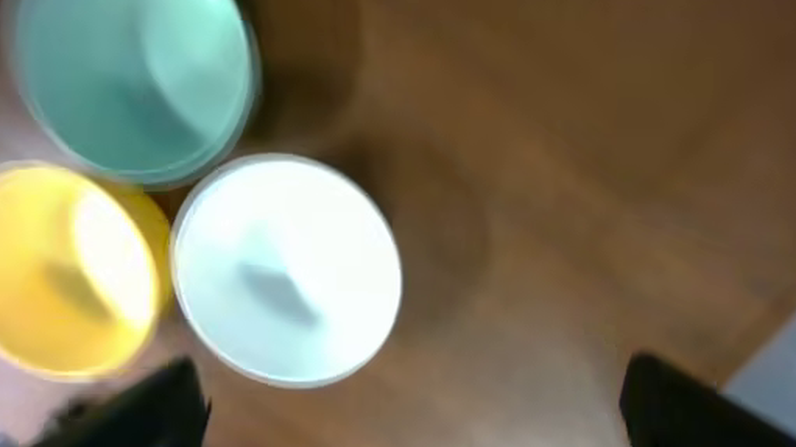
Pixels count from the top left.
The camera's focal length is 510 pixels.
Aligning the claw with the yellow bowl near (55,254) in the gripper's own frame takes 23 cm to the left and 10 cm down.
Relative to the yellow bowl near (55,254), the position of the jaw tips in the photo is lower.
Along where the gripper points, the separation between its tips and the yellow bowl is 20 cm.
